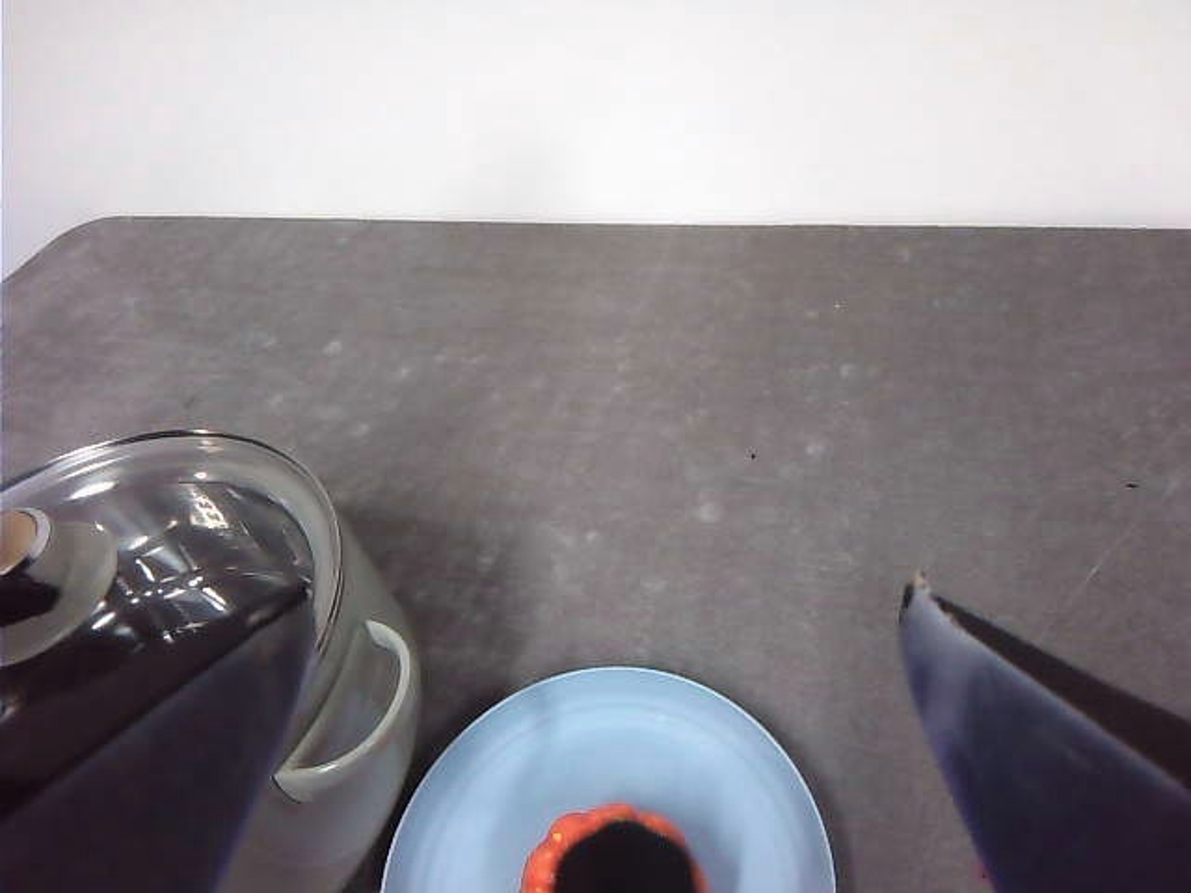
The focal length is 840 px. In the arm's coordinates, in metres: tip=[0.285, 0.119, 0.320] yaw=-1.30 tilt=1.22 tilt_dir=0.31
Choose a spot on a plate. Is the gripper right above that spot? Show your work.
Plate: pixel (559, 743)
Spot straight below the gripper: below the image
Error right in the image ≈ -0.052 m
Error up in the image ≈ 0.140 m
Image right, in the arm's axes = (cos(yaw), sin(yaw)) = (cos(-1.30), sin(-1.30)) = (0.267, -0.964)
Image up, in the arm's axes = (-sin(yaw), cos(yaw)) = (0.964, 0.267)
Move = error right × image right + error up × image up = -0.052 × (0.267, -0.964) + 0.140 × (0.964, 0.267) = (0.121, 0.088) m
Target = tip + move = (0.285, 0.119) + (0.121, 0.088) = (0.406, 0.207) m
Distance to move = √(0.121² + 0.088²) = 0.150 m
Lined up (within 0.02 m)? 0.150 ≥ 0.02, so no
